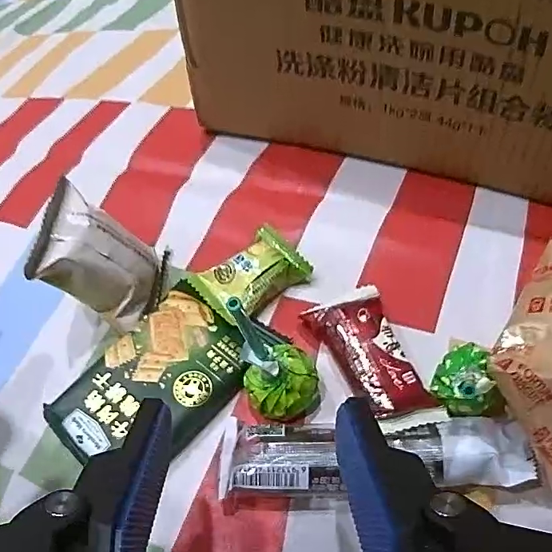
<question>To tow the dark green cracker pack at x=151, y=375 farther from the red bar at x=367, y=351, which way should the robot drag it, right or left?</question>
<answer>left</answer>
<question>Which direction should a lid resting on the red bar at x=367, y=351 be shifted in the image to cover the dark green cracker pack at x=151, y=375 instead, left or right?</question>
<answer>left</answer>
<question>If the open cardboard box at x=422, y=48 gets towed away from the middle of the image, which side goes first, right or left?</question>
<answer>right</answer>
